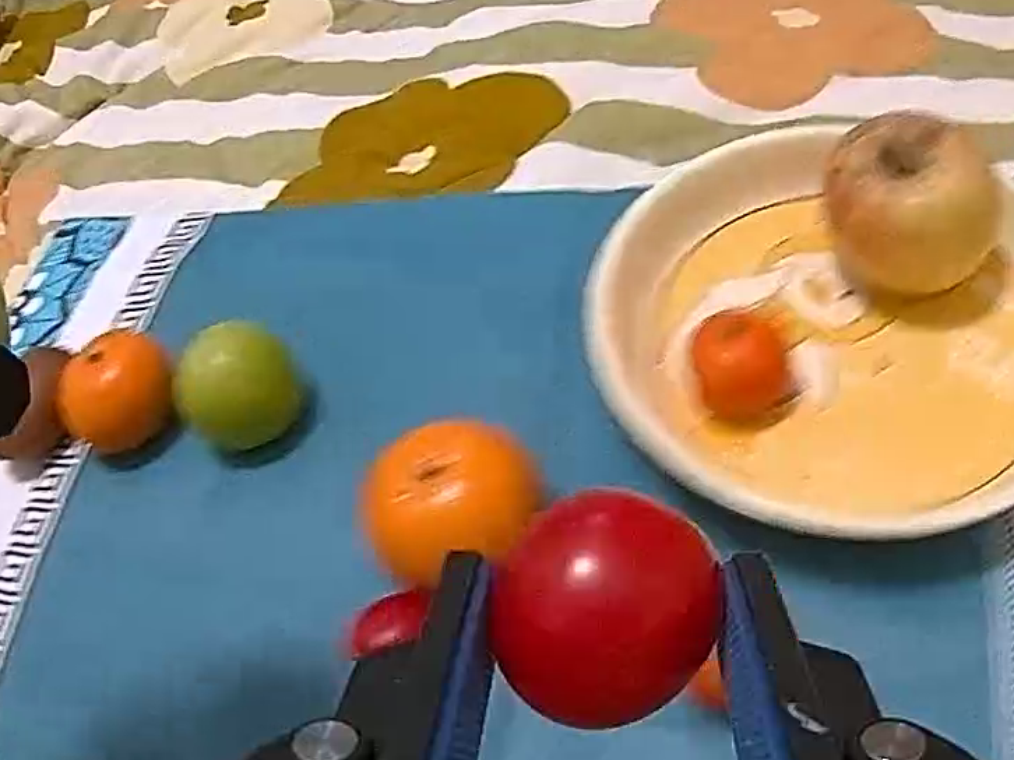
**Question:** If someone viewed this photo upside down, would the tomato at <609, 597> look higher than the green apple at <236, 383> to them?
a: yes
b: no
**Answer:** a

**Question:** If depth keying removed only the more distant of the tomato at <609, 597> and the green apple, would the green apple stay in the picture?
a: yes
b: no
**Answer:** b

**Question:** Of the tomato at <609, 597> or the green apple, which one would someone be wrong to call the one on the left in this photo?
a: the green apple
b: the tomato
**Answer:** b

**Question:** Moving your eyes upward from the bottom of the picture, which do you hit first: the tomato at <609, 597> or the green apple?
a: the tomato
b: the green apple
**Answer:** a

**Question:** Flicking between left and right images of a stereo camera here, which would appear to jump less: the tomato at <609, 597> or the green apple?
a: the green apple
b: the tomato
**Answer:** a

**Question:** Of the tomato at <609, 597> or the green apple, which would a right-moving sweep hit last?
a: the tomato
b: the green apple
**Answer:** a

